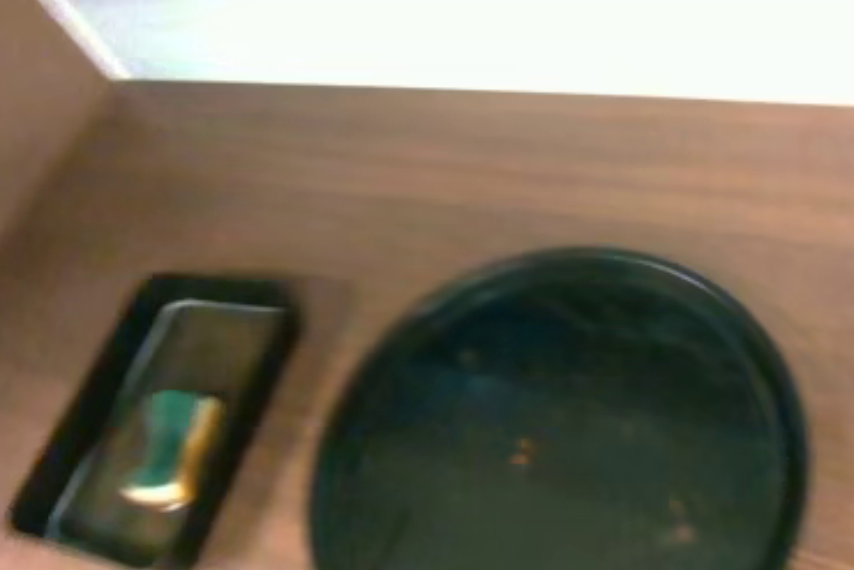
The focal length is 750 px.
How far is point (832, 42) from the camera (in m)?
0.588
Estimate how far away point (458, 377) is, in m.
0.611
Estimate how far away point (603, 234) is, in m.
0.639
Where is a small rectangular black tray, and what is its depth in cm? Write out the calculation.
Position in the image: (98, 407)
Edge pixels: (94, 553), (220, 278)
Size in pixels = sqrt((220 - 94)**2 + (553 - 278)**2) = 302 px
True size ~ 27.5 cm
Distance from the camera = focal length * true size / size in pixels = 750 * 27.5 / 302 = 68.3 cm
